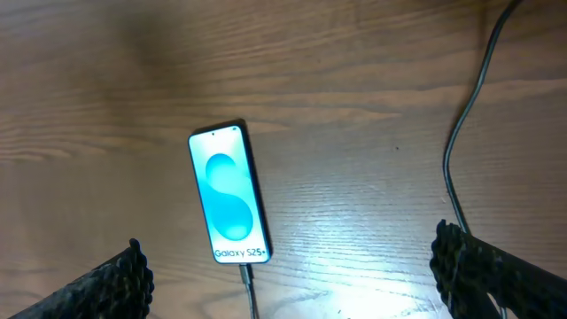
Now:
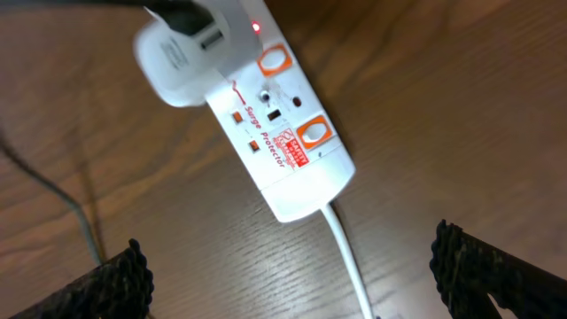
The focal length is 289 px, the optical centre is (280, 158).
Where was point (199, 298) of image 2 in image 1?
[538, 219]
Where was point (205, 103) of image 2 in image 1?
out of view
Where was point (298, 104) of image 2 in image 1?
out of view
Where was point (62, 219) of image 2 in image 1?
[426, 91]
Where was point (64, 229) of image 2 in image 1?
[421, 102]
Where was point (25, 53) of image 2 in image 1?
out of view
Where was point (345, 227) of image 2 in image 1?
out of view
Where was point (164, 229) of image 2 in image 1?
[543, 136]
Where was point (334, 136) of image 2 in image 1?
out of view
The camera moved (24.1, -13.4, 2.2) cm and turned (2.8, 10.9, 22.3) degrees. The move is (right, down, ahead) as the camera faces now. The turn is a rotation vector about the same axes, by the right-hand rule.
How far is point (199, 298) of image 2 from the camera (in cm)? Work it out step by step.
Same point in image 1: (538, 219)
Lens distortion: small
With the camera's turn undone = (538, 219) rotated by (-2.8, -10.9, -22.3) degrees = (460, 145)
Parallax in x = 460 - 199 = 261 px
Pixels from centre = 460 - 280 = 180 px
Depth = (focal length × move right - pixels from centre × move ahead) / parallax = (289 × 24.1 - 180 × 2.2) / 261 = (6964.9 - 396) / 261 = 6568.9 / 261 = 25.2 cm
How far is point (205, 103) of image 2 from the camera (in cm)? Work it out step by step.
Same point in image 1: out of view, so can't triangulate
Estimated depth ≈ 21.9 cm
